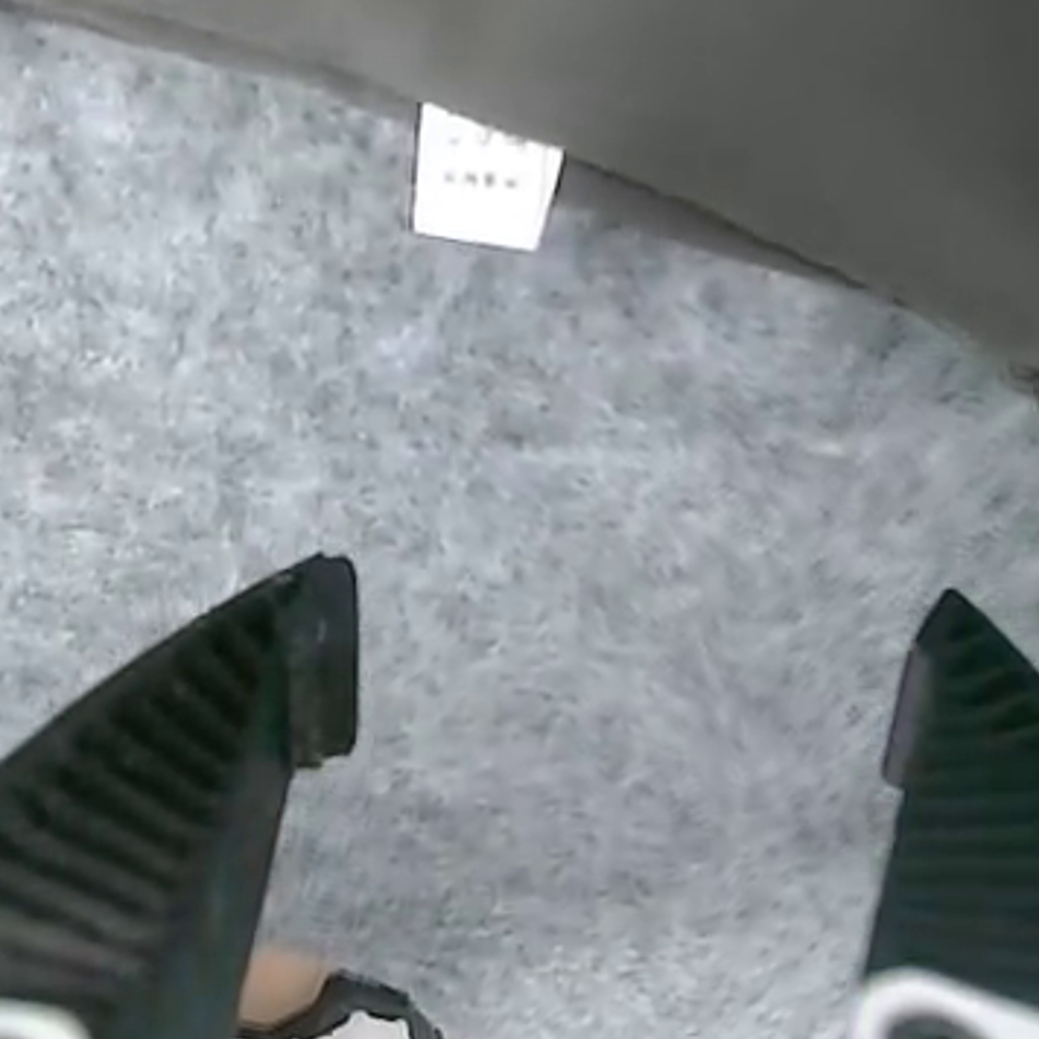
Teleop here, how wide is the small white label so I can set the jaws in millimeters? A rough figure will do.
approx. 16 millimetres
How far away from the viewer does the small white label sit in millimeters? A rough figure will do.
approx. 149 millimetres
